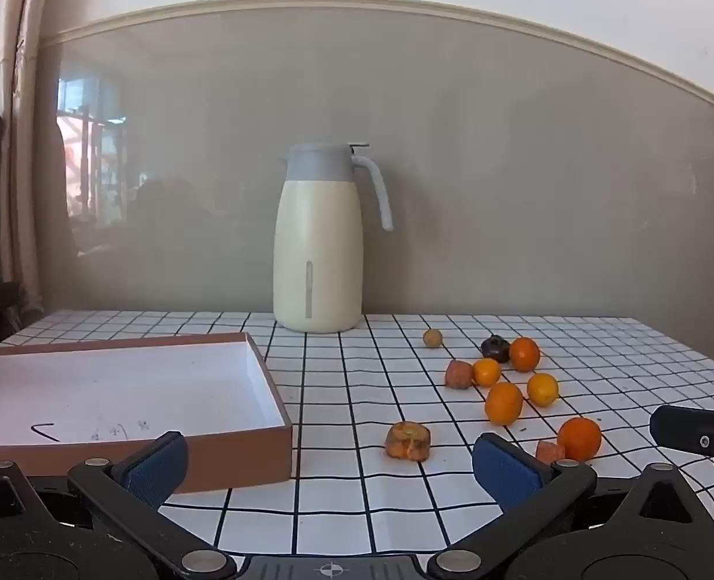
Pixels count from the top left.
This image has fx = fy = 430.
Question: Let me know the depth of the surface at (547,529). Report lengths in centimetres.
Answer: 6.6

Question: Please report the distance between the lens and the surface at (397,445). Report lengths in centimetres.
Answer: 32.4

Question: The surface at (641,223) vs the surface at (3,482): how much deeper into the scene is the first, in centimetres?
Answer: 73.0

Question: Hey, which is nearer the camera, the surface at (196,97) or the surface at (656,223)?
Answer: surface at (196,97)

